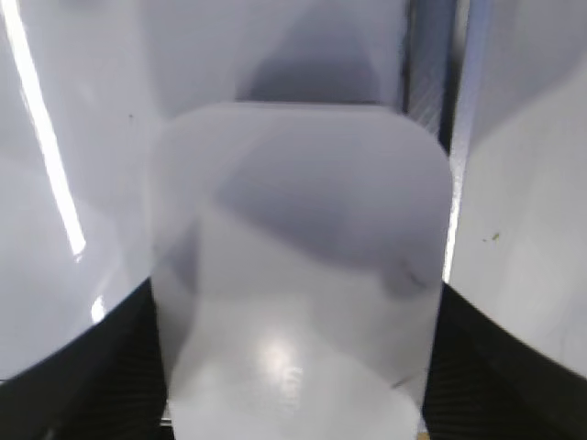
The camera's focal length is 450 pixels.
Input: Which is closer to where the photo was taken from, the eraser located at x=303, y=247 or the surface at x=435, y=73?
Output: The eraser located at x=303, y=247
Input: Which is closer to where the photo was taken from, the surface at x=295, y=81 or the surface at x=180, y=280?
Output: The surface at x=180, y=280
Input: Which is closer to where the photo was taken from, the surface at x=260, y=17 or the surface at x=415, y=214?
Output: The surface at x=415, y=214
Input: Give me the depth of the surface at x=345, y=280. Roughly is fine.
Output: Roughly 0.09 m
Input: Checking: how far is the surface at x=295, y=81 from the eraser located at x=303, y=247? Roughly is fine.
Output: Roughly 0.05 m
Input: From this vantage point, how far off is the surface at x=388, y=16? Roughly is fine.
Output: Roughly 0.11 m
Input: How much is the distance from the surface at x=435, y=73 to the surface at x=180, y=280? Roughly is fine.
Output: Roughly 0.08 m
